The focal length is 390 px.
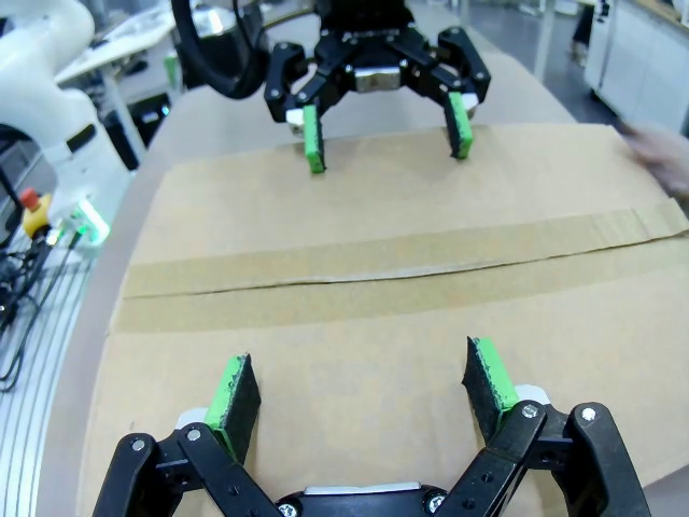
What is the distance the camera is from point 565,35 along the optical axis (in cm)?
284.7

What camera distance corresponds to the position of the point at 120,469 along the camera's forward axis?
76mm

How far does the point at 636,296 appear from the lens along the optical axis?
0.499ft

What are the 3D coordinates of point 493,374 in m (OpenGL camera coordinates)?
(0.044, -0.033, -0.110)

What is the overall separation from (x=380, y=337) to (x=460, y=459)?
57mm

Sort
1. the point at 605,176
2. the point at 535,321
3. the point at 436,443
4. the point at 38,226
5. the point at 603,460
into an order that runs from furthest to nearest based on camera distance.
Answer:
the point at 38,226
the point at 605,176
the point at 535,321
the point at 436,443
the point at 603,460

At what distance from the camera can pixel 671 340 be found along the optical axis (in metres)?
0.133

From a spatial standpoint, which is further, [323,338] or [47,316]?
[47,316]

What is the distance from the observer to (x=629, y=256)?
17.1cm

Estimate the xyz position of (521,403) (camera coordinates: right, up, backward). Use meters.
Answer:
(0.046, -0.036, -0.091)

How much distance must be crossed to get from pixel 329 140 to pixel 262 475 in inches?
8.40

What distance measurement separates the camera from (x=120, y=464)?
0.253ft

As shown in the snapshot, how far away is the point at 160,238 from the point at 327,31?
19.4 cm

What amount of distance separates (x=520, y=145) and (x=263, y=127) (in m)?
0.346

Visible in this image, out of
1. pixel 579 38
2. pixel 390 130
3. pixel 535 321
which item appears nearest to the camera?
pixel 535 321

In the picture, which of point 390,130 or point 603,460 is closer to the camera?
point 603,460

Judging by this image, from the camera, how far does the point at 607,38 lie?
1.624 m

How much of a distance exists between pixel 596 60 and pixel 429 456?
2643mm

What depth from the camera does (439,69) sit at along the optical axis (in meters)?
0.244

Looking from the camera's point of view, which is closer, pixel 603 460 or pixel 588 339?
pixel 603 460

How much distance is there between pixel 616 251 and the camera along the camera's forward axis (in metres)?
0.176

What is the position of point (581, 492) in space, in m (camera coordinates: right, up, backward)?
(0.058, -0.056, -0.072)

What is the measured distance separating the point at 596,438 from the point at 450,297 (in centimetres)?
9.7
